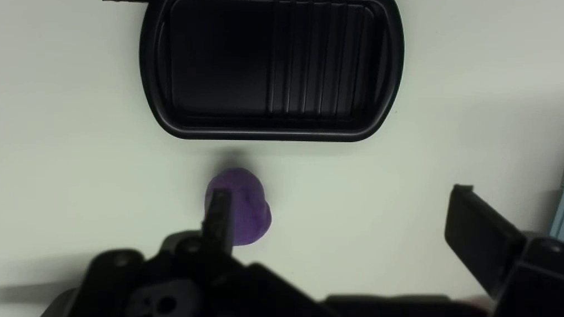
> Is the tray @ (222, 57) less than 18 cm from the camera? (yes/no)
No.
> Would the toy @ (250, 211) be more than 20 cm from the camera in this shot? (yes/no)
Yes.
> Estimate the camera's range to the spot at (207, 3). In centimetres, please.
38.8 cm.
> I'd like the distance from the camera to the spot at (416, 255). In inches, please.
20.5 in.
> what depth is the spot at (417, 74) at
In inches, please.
17.4 in.
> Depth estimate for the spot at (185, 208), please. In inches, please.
18.2 in.
